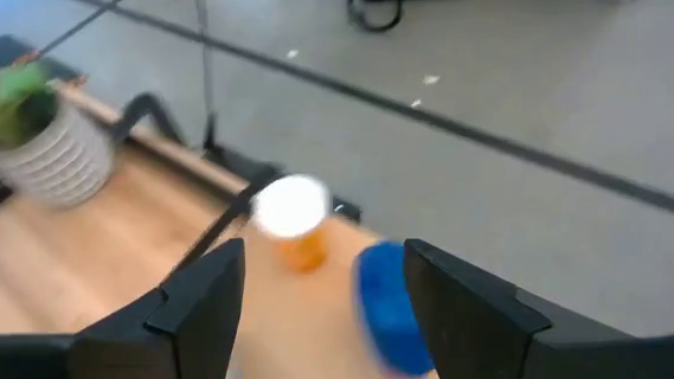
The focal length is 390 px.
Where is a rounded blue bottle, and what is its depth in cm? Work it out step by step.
Location: (390, 303)
Edges: (373, 247), (405, 374)
Span in the image = √((405 - 373)² + (374 - 247)²) = 131 px
True span ≈ 6.4 cm
Distance = focal length · true span / span in the image = 390 · 6.4 / 131 = 19.1 cm
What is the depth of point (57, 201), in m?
0.542
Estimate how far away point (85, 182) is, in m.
0.542
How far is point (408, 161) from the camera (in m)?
1.564
